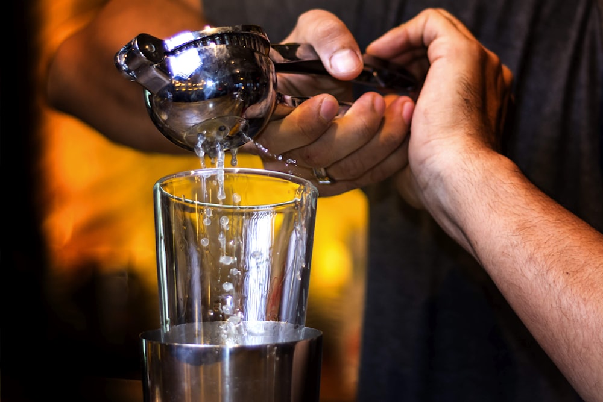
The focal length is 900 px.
How broad is the clear glass tumbler? Looks like 88 mm.
In the real world, how wide is the stainless steel press? I'd estimate 63 mm.
